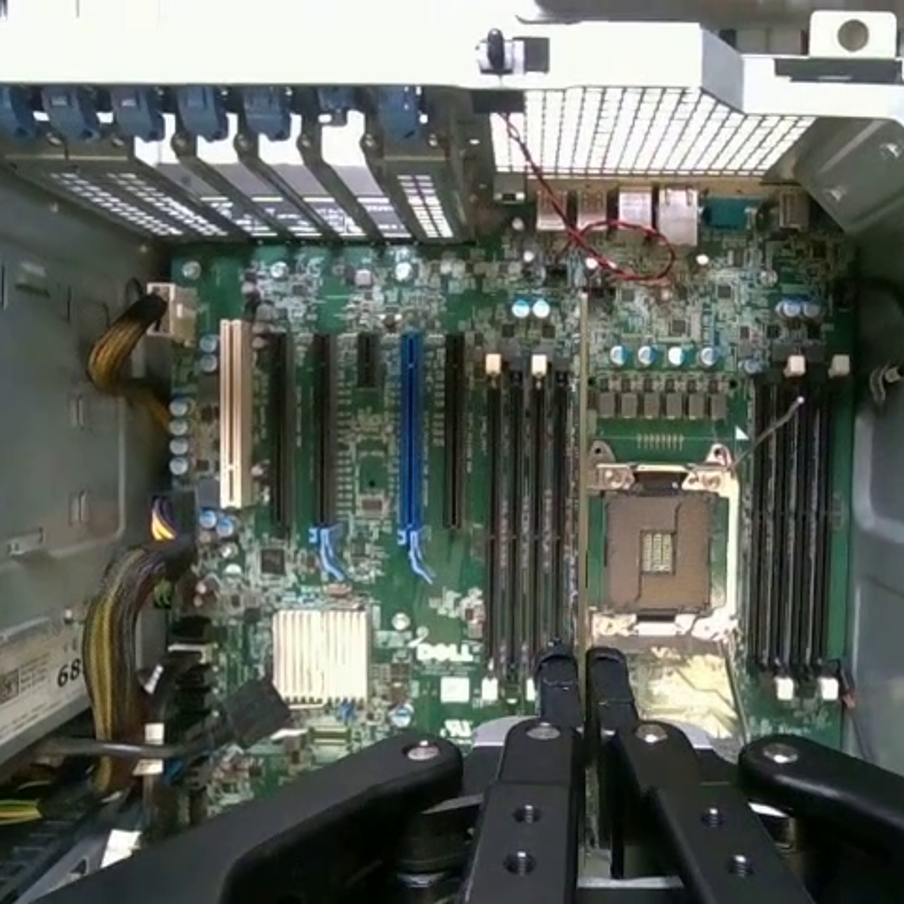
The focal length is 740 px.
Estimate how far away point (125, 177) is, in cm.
25.7
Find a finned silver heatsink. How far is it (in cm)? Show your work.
Pixel: (321, 656)
Endpoints: (274, 654), (368, 654)
Span in the image = 368 − 274 = 94 px
Real span ≈ 4.3 cm
Depth = focal length × real span ÷ span in the image = 740 × 4.3 ÷ 94 = 33.9 cm
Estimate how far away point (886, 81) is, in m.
0.210
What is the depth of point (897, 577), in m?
0.310
